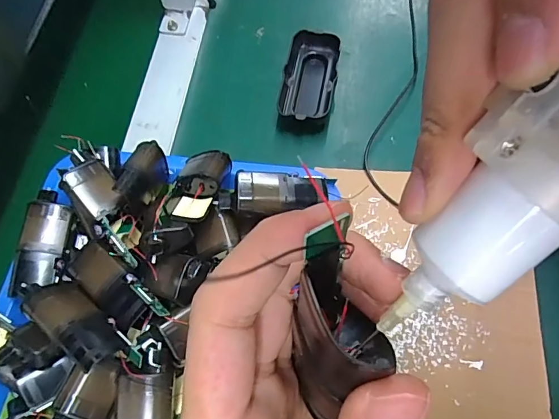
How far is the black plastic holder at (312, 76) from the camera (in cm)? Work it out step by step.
Opposite edges: (318, 32), (302, 122)
Physical span ≈ 9.4 cm
Span in pixels = √((318 - 302)² + (122 - 32)²) = 91 px
Focal length ≈ 430 px
Distance from the camera = focal length × physical span / span in pixels = 430 × 9.4 / 91 = 44.4 cm
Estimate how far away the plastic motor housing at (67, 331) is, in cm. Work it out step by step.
Opposite edges: (38, 288), (109, 358)
Physical span ≈ 6.8 cm
Span in pixels = √((109 - 38)² + (358 - 288)²) = 100 px
Distance from the camera = focal length × physical span / span in pixels = 430 × 6.8 / 100 = 29.2 cm
